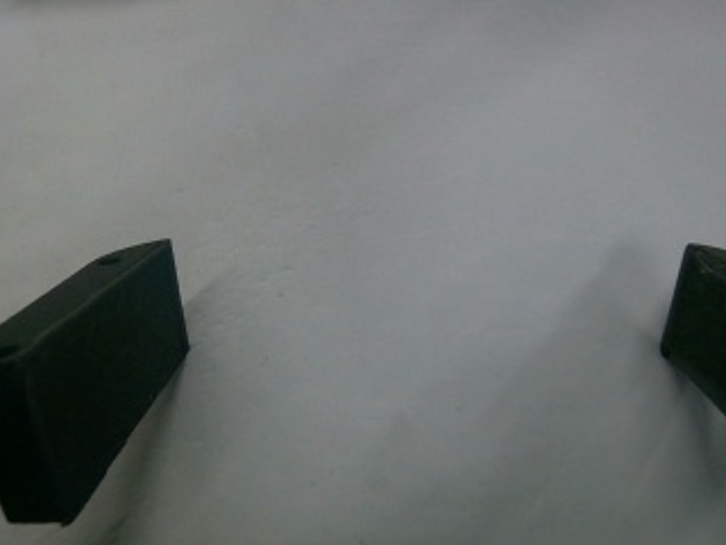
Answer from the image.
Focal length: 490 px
Of the spot at pixel (248, 305) and the spot at pixel (493, 71), the camera is closer to the spot at pixel (248, 305).
The spot at pixel (591, 455) is at a depth of 86 millimeters.
The distance between the camera and the spot at pixel (164, 203) comes out to 111 millimeters.
The image puts the spot at pixel (345, 123) at a depth of 119 millimeters.
The range from the camera to the spot at pixel (452, 273) is 102 millimeters.
The distance from the spot at pixel (493, 71) to the spot at pixel (345, 123) is 41 millimeters.
In camera coordinates, the spot at pixel (536, 260) has a depth of 103 millimeters.
